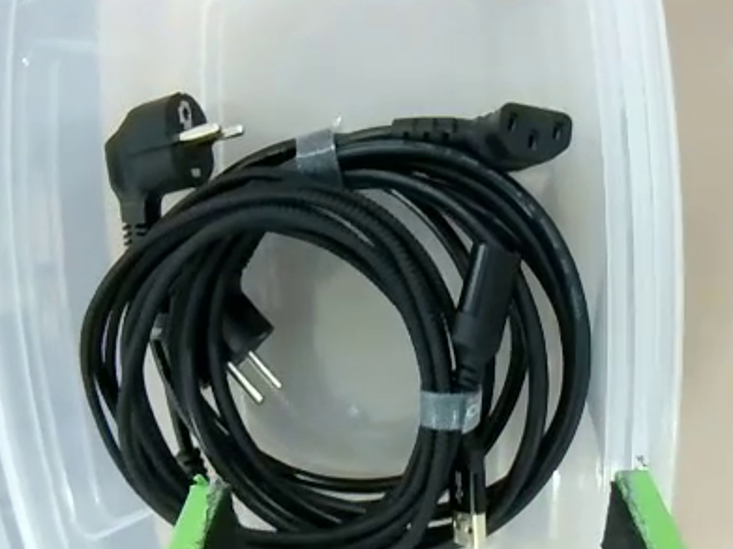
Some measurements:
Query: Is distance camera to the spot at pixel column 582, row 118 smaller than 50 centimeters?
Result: yes
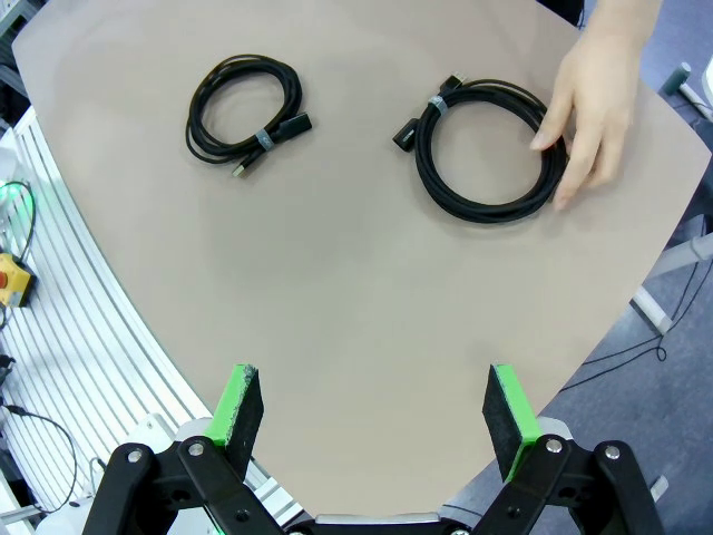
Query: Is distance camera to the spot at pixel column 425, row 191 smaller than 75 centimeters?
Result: yes
